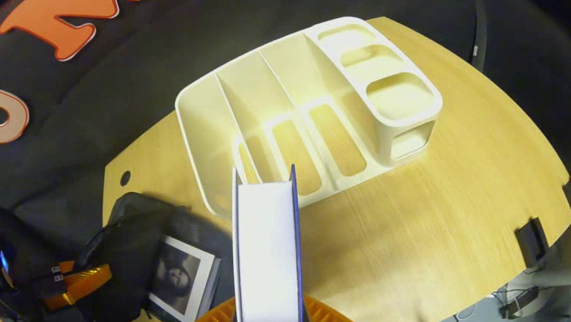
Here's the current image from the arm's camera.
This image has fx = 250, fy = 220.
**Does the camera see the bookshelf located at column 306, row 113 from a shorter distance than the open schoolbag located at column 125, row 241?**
No.

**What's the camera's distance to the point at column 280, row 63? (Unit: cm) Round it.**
38 centimetres.

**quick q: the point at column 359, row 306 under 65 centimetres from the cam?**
Yes.

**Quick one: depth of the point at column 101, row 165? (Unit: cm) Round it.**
70 centimetres.

